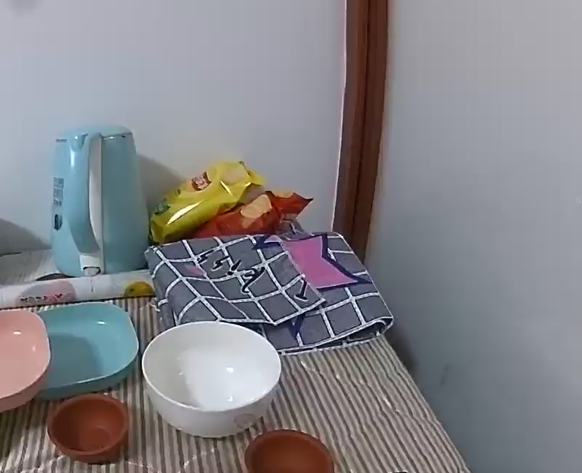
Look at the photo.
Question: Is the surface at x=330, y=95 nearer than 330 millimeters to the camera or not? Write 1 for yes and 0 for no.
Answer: 0

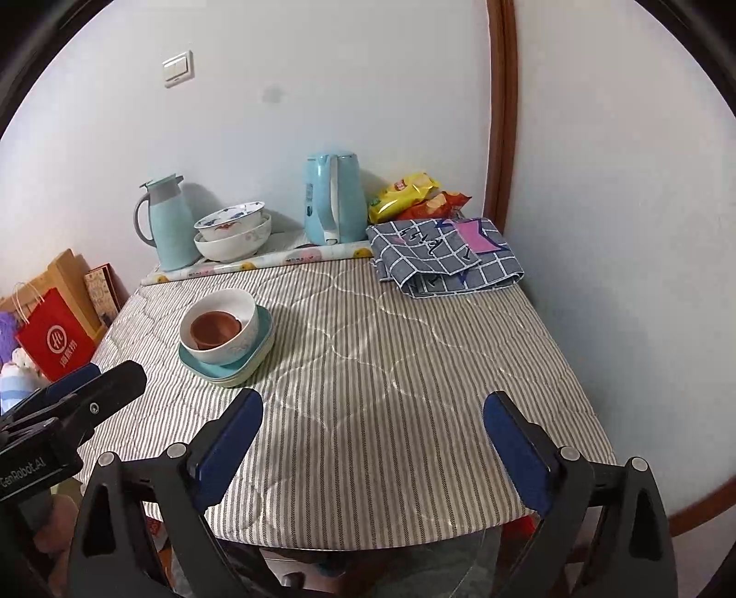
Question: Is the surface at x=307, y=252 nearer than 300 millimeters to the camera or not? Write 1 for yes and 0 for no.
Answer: 0

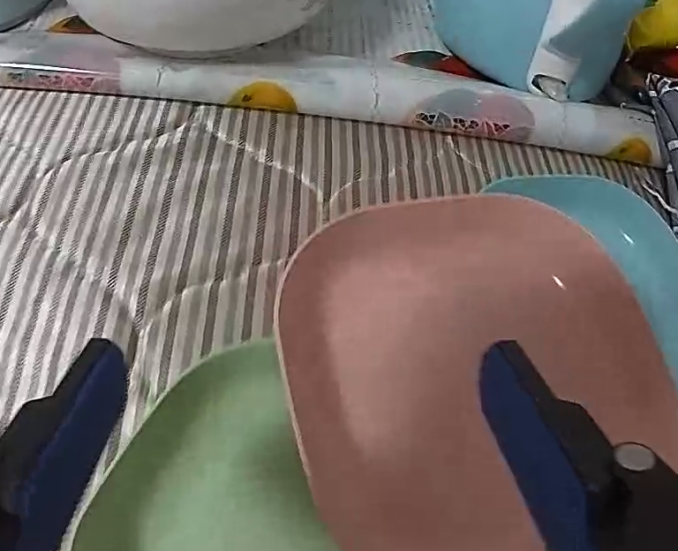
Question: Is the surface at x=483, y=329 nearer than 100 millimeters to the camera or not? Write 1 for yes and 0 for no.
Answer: 0

